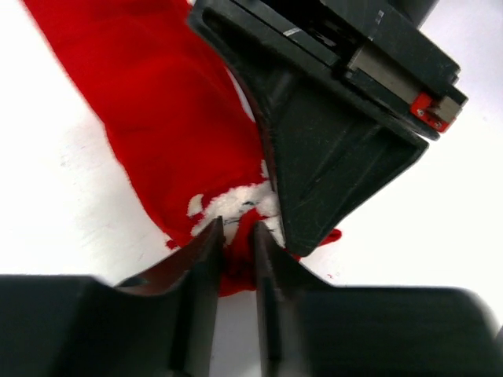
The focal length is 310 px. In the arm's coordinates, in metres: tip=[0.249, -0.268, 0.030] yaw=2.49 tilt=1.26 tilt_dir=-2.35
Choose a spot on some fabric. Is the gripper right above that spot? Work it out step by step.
Fabric: pixel (184, 139)
Where the gripper would land: (234, 228)
Offset right in the image ~ -0.029 m
Offset up in the image ~ 0.046 m
Image right, in the arm's axes = (cos(yaw), sin(yaw)) = (cos(2.49), sin(2.49)) = (-0.795, 0.606)
Image up, in the arm's axes = (-sin(yaw), cos(yaw)) = (-0.606, -0.795)
Move = offset right * image right + offset up * image up = -0.029 * (-0.795, 0.606) + 0.046 * (-0.606, -0.795) = (-0.005, -0.054) m
New position = tip + move = (0.249, -0.268) + (-0.005, -0.054) = (0.244, -0.322) m
Distance to move = sqrt((-0.005)**2 + (-0.054)**2) = 0.054 m
Lined up (within 0.02 m)? 0.054 >= 0.02, so no
